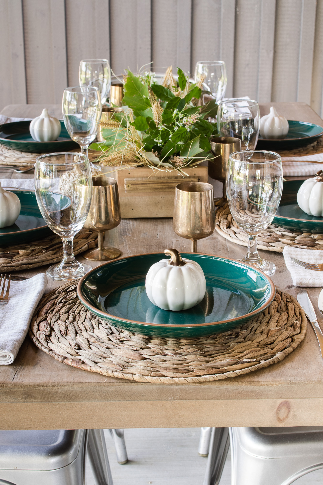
Depth estimate for the teal dinner plate at (198, 321), please.
A. 99.7 centimeters B. 57.2 centimeters
Answer: A.
What's the camera depth reading for the small white pumpkin at (175, 282)?
A. 141.0 centimeters B. 198.6 centimeters C. 100.1 centimeters D. 279.7 centimeters
Answer: C.
When you look at this photo, can you tell me which of the two, the round woven charger at (162, 354) or the leafy greenery arrangement at (158, 125), is positioned farther away from the camera that took it?
A. the round woven charger B. the leafy greenery arrangement
Answer: B.
